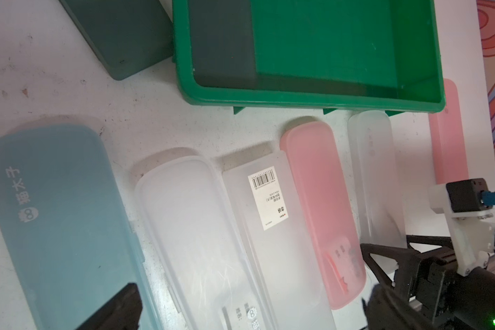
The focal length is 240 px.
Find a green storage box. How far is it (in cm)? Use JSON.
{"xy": [298, 32], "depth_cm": 30.2}
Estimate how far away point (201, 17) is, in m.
0.22
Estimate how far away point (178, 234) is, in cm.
21.3
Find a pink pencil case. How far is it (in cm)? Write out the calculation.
Position in the image: (307, 143)
Edge pixels: (301, 124), (356, 297)
Size in pixels = √((356 − 301)² + (297 − 124)²) = 182 px
Physical size ≈ 21.4 cm
Distance = focal length × physical size ÷ size in pixels = 240 × 21.4 ÷ 182 = 28.2 cm
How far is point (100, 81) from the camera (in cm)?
20.7
